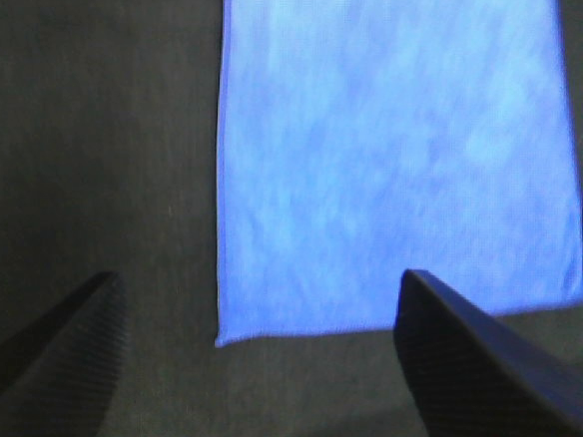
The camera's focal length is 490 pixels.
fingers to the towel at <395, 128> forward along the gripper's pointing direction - 244 mm
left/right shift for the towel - right by 101 mm
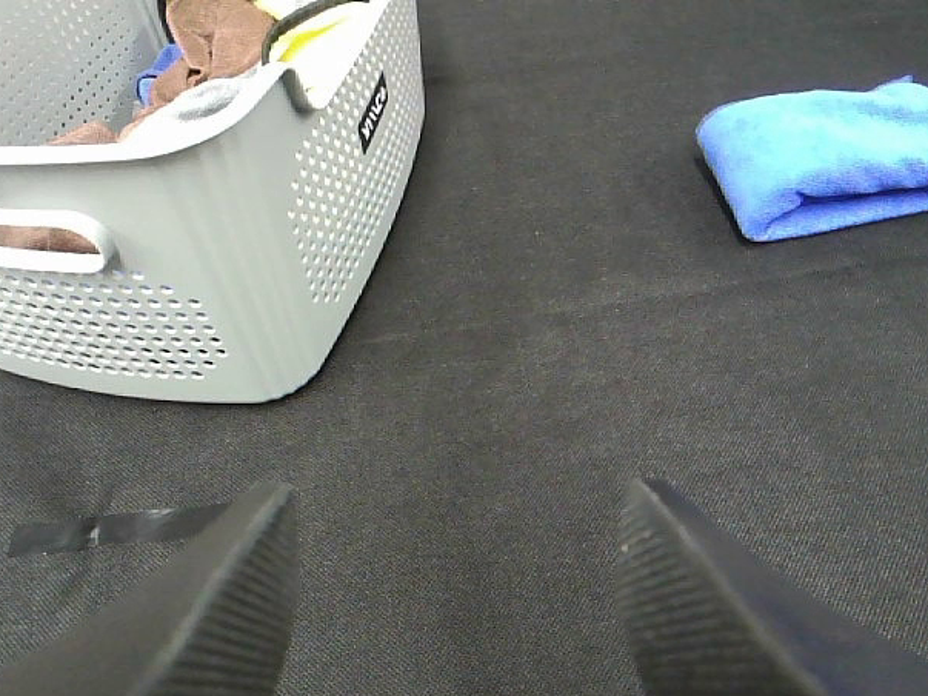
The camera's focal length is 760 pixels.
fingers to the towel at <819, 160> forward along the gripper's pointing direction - 384 mm
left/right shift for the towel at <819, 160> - right by 234 mm
